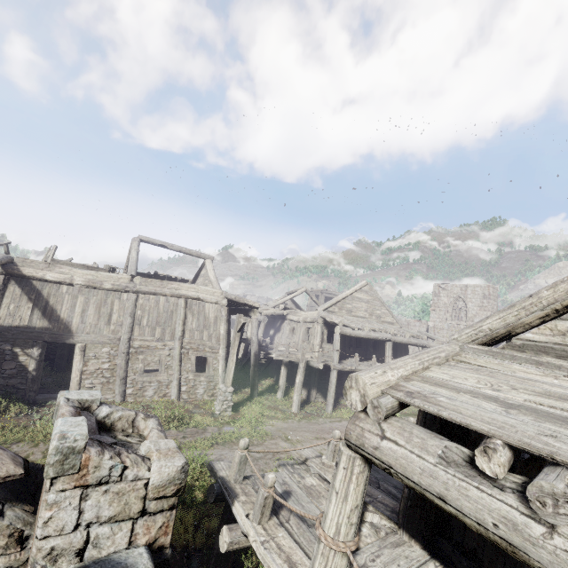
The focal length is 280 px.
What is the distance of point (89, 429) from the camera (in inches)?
142

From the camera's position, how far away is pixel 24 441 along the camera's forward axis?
851cm

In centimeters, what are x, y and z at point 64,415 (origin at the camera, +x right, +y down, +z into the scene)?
(-254, 153, 329)

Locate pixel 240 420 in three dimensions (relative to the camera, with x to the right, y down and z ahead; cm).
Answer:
(-192, 607, 1265)

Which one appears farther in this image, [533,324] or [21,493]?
[533,324]

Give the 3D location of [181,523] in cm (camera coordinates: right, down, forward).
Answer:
(-235, 548, 650)

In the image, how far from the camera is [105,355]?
1300 cm

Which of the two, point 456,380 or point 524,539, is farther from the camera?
point 456,380

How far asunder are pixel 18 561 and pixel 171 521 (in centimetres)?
145

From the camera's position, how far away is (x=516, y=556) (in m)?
2.10

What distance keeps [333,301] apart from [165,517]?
59.9 feet

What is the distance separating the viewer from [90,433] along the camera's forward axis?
361 centimetres

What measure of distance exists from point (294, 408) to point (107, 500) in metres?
13.7

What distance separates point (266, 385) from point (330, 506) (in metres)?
17.5

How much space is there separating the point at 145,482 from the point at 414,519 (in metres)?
3.99

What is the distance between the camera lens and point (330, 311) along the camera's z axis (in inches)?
821

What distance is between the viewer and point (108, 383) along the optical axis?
13.0 metres

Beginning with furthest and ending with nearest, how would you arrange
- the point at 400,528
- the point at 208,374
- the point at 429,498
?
1. the point at 208,374
2. the point at 400,528
3. the point at 429,498

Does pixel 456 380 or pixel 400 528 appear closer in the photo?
pixel 456 380

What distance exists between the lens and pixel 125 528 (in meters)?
3.13

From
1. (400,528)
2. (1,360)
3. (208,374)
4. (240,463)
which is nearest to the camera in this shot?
(400,528)

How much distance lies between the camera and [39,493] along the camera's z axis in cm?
328

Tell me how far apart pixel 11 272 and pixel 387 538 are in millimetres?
15179
